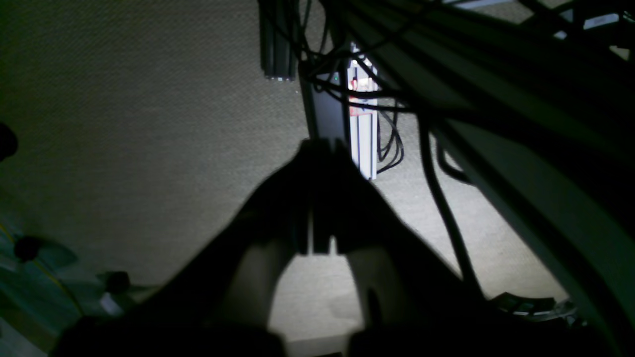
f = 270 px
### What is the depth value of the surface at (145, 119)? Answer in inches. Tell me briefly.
Depth: 23.7 inches.

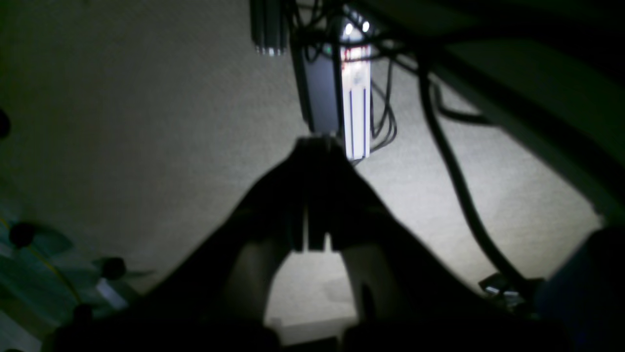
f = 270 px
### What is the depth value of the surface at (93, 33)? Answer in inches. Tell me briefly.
Depth: 19.5 inches.

